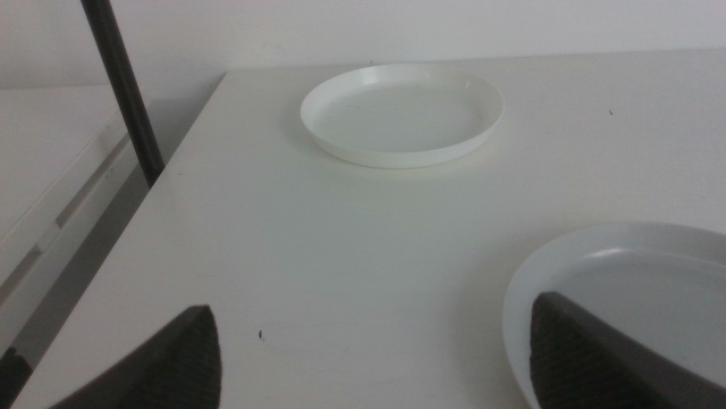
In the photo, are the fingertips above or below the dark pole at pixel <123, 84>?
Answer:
below
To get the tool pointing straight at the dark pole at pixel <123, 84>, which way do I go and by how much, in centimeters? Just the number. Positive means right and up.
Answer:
-18.7, 1.0
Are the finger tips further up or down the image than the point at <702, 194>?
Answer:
down
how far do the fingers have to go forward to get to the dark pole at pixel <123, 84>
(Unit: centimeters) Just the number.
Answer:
30.4
